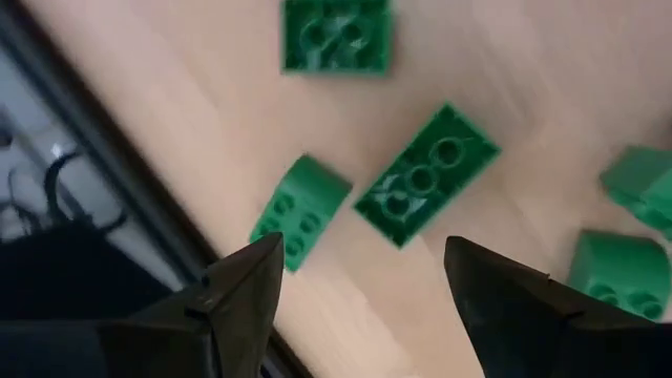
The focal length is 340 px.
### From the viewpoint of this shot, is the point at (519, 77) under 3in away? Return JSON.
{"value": false}

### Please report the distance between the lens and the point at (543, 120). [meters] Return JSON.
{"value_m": 0.153}

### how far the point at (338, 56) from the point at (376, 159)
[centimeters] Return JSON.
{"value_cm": 5.5}

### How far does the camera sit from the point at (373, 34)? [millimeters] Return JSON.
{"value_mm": 143}

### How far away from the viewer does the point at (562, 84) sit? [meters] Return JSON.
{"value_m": 0.148}

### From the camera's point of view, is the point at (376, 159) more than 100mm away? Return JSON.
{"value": true}

